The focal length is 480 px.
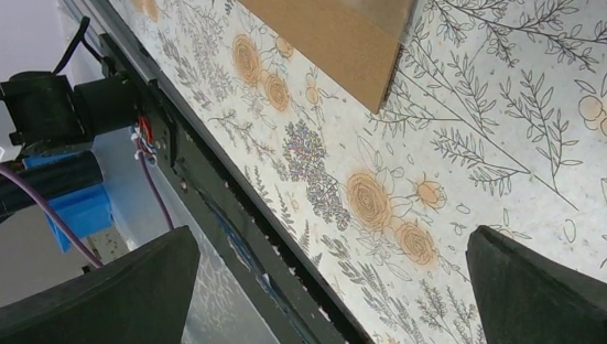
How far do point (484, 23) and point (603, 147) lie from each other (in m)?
0.069

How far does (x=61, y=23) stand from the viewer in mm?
806

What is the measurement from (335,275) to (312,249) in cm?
2.9

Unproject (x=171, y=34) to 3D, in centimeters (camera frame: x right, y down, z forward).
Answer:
(-12.5, -13.1, 46.4)

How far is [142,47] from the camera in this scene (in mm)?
567

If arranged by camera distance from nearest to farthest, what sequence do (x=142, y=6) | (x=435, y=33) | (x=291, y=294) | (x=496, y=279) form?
1. (x=496, y=279)
2. (x=435, y=33)
3. (x=291, y=294)
4. (x=142, y=6)

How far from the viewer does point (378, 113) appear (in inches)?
10.50

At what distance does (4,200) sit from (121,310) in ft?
3.242

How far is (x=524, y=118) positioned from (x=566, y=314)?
13.2 cm

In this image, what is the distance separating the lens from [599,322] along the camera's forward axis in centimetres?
7.2

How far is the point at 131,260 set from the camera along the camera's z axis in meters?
0.112

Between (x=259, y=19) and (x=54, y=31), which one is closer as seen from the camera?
(x=259, y=19)

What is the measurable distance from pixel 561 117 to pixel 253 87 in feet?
0.785

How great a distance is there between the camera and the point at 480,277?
0.133 metres

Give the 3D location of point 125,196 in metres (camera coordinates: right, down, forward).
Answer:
(-0.324, 0.046, 0.890)

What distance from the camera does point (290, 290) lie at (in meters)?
0.445

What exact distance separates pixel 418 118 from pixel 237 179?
10.50 inches

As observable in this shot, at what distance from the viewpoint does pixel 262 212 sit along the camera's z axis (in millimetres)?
459

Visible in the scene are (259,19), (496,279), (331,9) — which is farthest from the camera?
(259,19)

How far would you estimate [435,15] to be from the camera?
0.215m

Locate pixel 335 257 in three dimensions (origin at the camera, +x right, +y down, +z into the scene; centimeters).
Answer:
(2.5, 6.5, 35.9)

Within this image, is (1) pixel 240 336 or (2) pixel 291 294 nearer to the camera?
(2) pixel 291 294

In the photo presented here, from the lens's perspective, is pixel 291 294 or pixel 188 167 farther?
pixel 188 167
